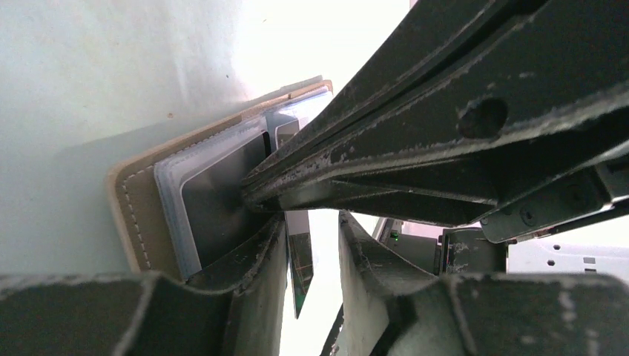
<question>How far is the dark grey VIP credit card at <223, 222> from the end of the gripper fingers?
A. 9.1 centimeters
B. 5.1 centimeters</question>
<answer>B. 5.1 centimeters</answer>
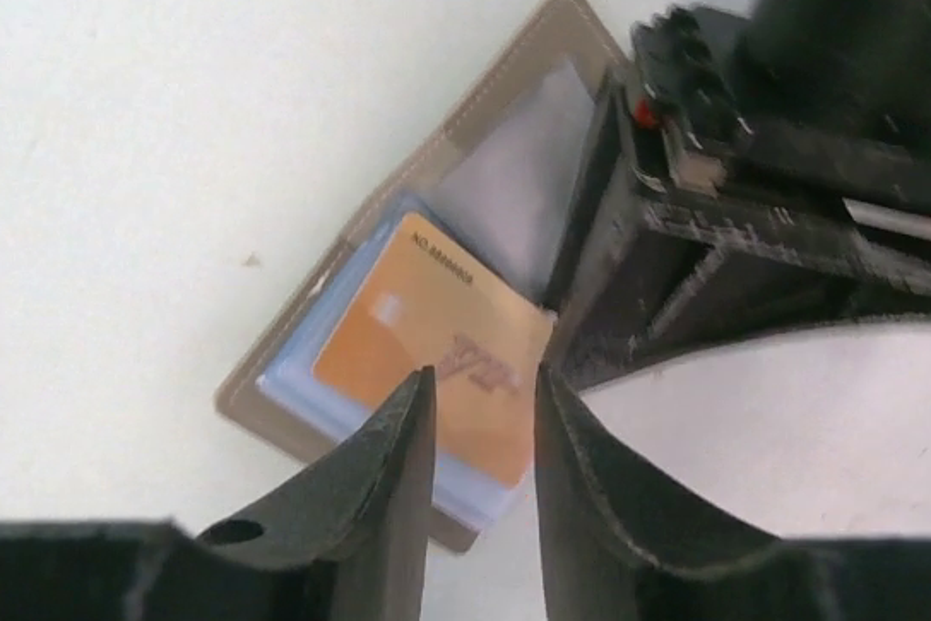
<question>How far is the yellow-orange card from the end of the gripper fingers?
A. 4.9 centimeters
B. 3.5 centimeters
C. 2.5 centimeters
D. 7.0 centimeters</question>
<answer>D. 7.0 centimeters</answer>
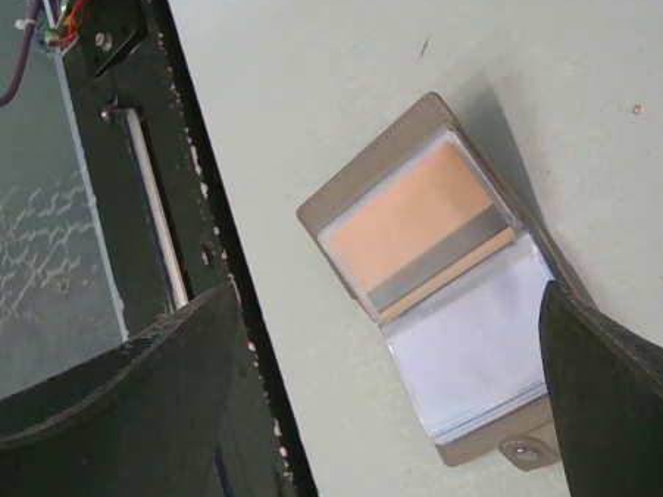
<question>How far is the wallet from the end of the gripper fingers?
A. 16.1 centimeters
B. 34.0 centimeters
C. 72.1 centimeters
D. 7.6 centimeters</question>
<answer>A. 16.1 centimeters</answer>
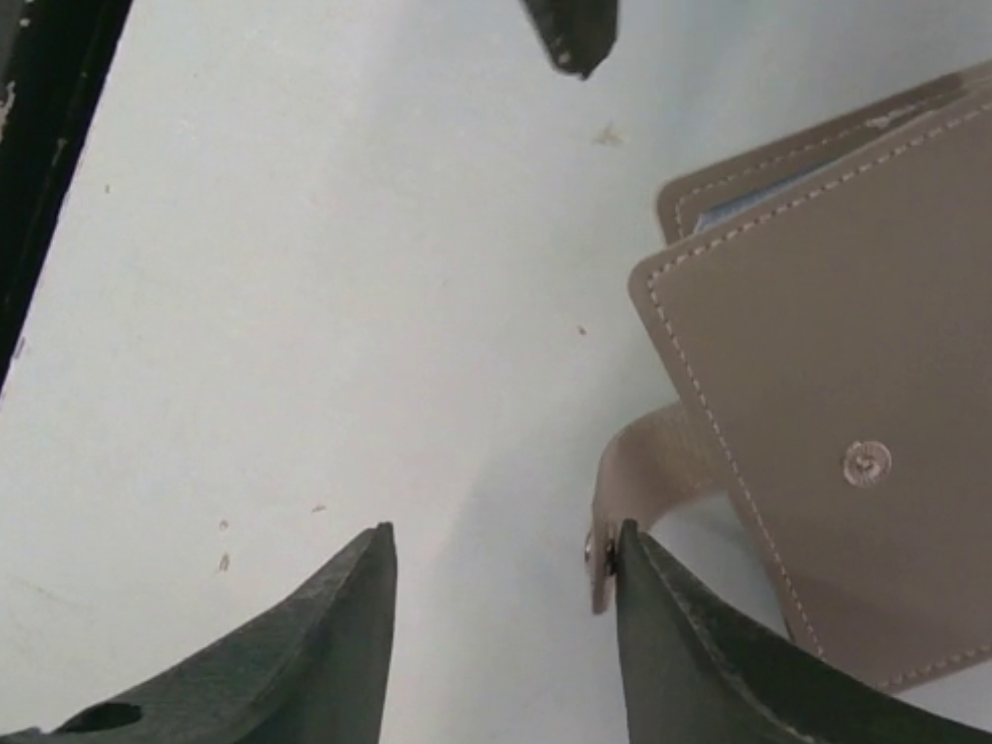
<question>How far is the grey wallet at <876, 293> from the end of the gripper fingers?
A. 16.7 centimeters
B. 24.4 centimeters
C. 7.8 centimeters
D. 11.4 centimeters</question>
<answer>C. 7.8 centimeters</answer>
